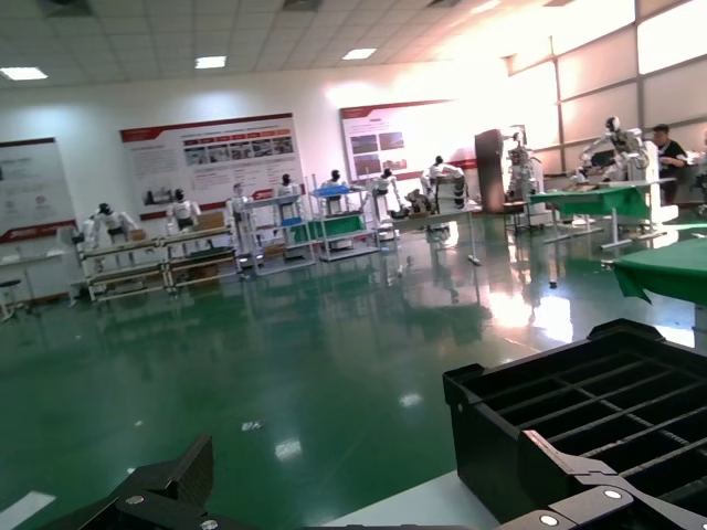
Work out how far the surface at column 149, row 445 is from the camera's viewpoint. Report lengths in metres. Format: JSON
Answer: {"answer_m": 2.25}
What's the camera depth reading for the surface at column 106, row 128? Report lengths in metres. Format: JSON
Answer: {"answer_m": 7.04}
Need to know how much deeper the surface at column 447, row 67 is than the surface at column 352, row 301. Report lengths in metres. Format: JSON
Answer: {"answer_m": 3.99}
